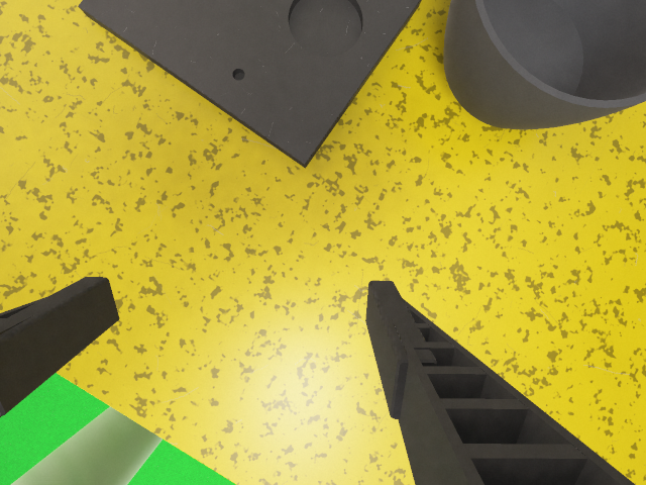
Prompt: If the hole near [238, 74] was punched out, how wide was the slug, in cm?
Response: 0.8 cm.

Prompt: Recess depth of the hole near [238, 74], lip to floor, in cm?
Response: 0.4 cm.

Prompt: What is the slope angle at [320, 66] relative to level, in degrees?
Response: 0°.

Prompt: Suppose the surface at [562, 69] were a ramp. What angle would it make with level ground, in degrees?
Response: 0°.

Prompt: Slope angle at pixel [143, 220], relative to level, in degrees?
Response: 0°.

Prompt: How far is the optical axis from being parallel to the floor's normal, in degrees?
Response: 3°.

